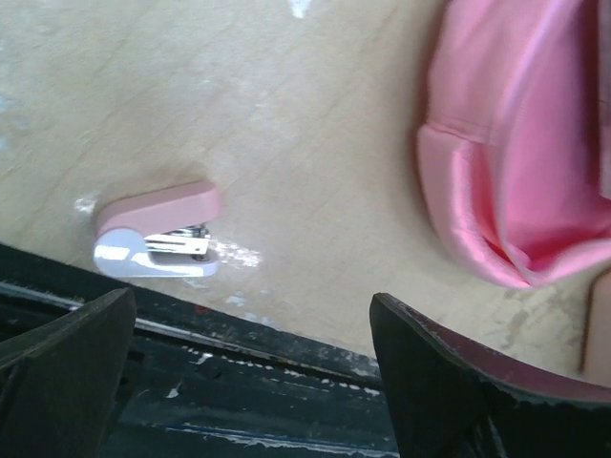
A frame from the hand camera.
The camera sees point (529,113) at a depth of 0.262 meters.
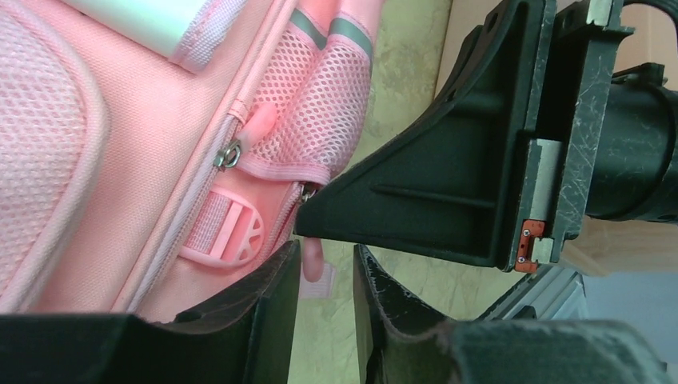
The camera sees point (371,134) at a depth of 0.327 meters.
